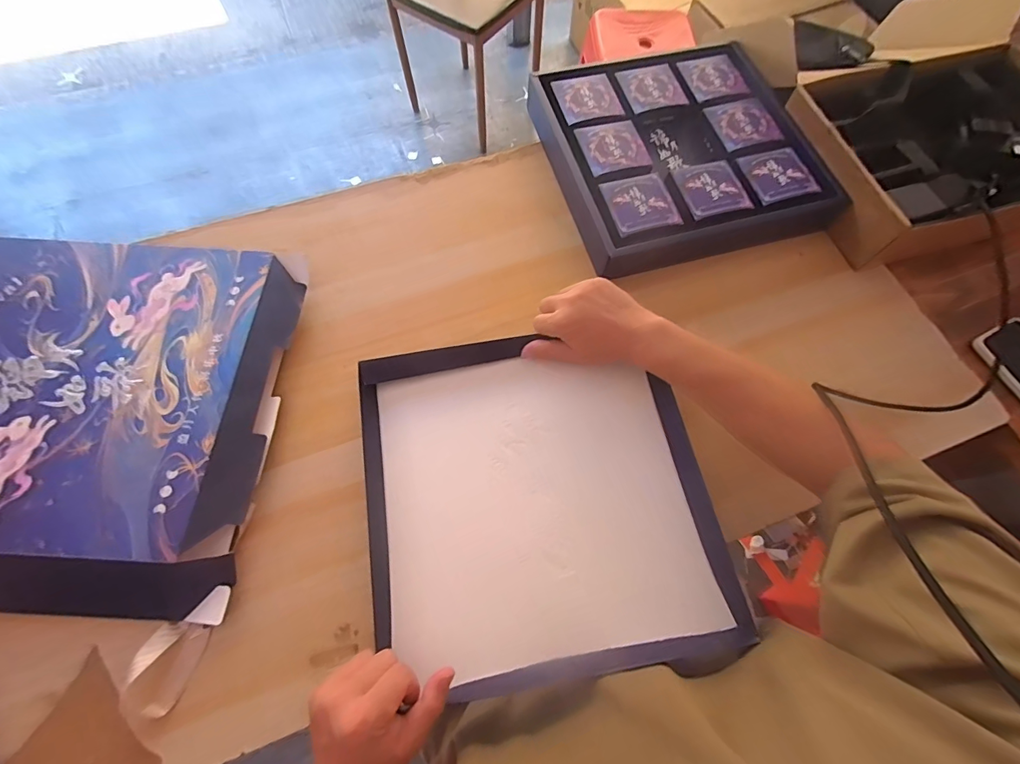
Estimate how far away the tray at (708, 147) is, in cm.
61.1
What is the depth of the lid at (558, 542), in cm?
44.8
